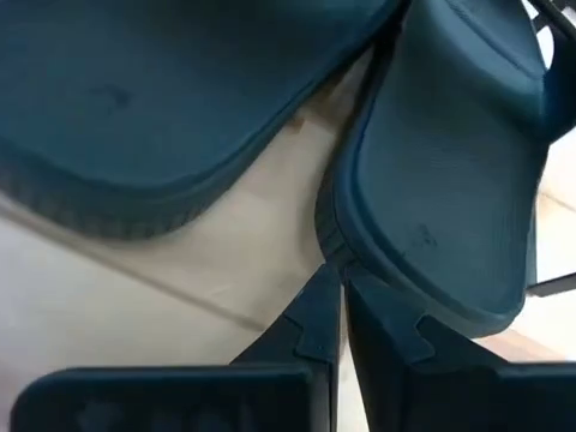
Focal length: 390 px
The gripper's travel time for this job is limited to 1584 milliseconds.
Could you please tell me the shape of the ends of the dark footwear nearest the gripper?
Rounded

Need depth of point <334, 239> from the camera.
Around 13.1 cm

How far does point <255, 42> lie from the point of view of this shot?
Around 14.3 cm

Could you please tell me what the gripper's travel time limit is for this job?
The gripper's travel time is limited to 1584 milliseconds.

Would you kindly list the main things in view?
Two dark slides, tiled floor, gripper jaws

depth of the black slides at <202, 108>
Around 12.3 cm

What depth does the camera see point <517, 378> at?
Around 3.5 cm

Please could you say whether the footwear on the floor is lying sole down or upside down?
Sole down

